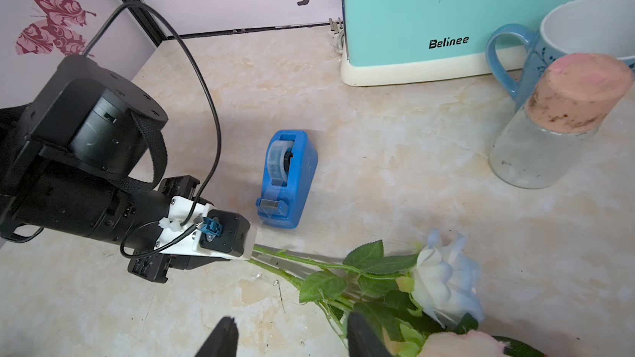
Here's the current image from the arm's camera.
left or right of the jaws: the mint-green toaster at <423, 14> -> right
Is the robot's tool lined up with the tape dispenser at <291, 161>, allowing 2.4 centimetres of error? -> no
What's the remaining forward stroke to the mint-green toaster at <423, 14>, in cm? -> ~29.3 centimetres
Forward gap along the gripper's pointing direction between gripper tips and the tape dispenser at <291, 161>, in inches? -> ~9.6 inches
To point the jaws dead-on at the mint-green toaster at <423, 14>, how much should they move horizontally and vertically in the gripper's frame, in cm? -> right 15.4 centimetres; up 12.0 centimetres
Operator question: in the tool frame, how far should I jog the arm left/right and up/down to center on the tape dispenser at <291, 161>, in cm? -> left 0.3 centimetres; down 3.5 centimetres
